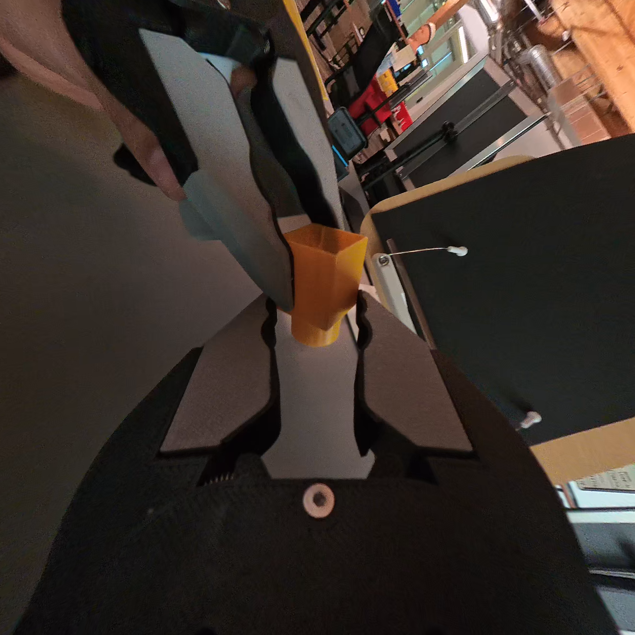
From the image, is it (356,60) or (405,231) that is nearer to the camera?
(405,231)

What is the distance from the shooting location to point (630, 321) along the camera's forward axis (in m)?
0.278

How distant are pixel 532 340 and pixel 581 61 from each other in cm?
691.2

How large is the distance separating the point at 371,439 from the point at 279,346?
0.186 metres

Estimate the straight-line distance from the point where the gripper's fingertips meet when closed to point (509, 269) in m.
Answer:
0.254

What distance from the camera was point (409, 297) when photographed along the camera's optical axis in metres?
0.291

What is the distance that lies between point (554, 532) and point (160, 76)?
15.1 centimetres

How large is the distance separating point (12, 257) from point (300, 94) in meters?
0.159

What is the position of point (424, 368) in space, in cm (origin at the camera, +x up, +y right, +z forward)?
(-1.6, 3.4, 8.5)

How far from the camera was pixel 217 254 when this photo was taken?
0.232m

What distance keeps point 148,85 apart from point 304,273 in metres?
0.076

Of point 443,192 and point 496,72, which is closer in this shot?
point 443,192

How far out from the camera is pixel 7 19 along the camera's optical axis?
95mm

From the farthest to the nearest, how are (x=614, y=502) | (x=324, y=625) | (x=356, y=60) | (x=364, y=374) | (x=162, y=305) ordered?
(x=356, y=60) > (x=614, y=502) > (x=162, y=305) > (x=364, y=374) > (x=324, y=625)

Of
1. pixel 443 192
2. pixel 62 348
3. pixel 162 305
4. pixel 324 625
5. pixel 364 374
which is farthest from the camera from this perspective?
pixel 443 192

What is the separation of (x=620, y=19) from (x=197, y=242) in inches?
257.28

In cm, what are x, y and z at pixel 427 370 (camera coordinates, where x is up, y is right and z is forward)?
(-1.7, 3.5, 8.4)

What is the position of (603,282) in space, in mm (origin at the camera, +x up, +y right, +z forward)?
(38, 306, 285)

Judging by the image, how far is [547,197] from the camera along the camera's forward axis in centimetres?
30.0

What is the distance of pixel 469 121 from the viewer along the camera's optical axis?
26.29 inches

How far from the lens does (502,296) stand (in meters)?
0.287

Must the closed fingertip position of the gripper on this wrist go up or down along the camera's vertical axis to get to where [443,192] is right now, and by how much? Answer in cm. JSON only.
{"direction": "up", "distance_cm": 13.1}

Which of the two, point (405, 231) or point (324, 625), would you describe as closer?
point (324, 625)

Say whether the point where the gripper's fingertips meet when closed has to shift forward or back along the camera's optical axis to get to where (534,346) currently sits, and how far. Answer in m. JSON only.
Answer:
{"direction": "forward", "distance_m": 0.125}

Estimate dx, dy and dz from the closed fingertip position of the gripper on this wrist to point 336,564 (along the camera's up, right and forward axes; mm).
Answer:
(-53, 3, -111)

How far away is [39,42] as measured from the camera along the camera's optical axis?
9.7 centimetres

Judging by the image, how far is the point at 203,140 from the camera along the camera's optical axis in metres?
0.090
